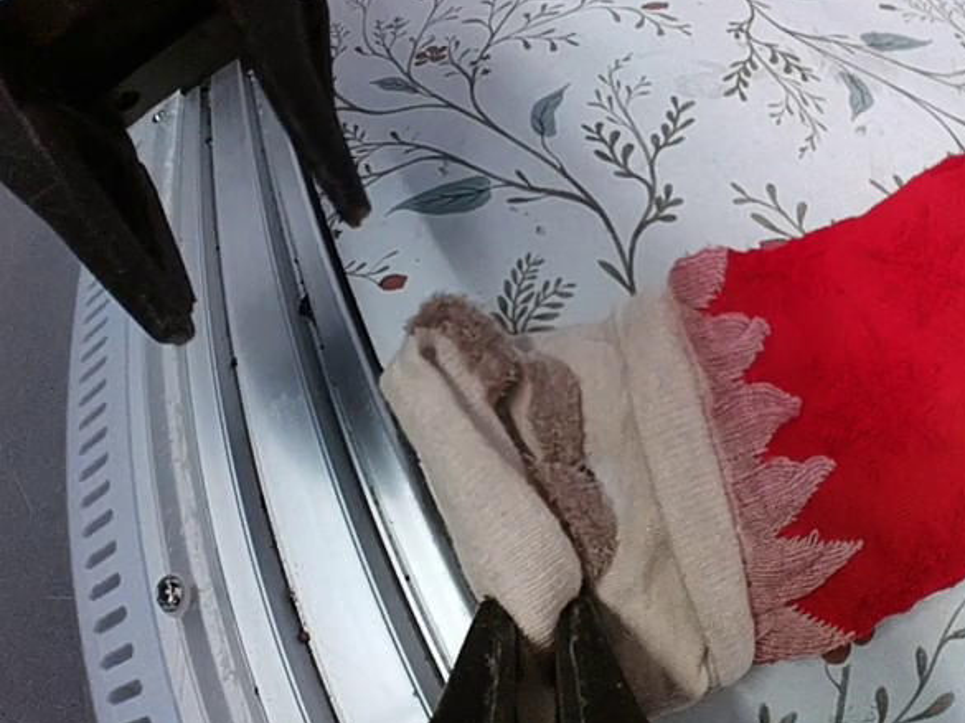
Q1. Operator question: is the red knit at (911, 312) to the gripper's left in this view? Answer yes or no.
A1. no

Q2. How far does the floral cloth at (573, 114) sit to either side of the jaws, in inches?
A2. right: 0.5 inches

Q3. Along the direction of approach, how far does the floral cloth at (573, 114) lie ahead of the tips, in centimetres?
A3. about 12.5 centimetres

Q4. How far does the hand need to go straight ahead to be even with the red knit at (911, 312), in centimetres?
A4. about 2.7 centimetres

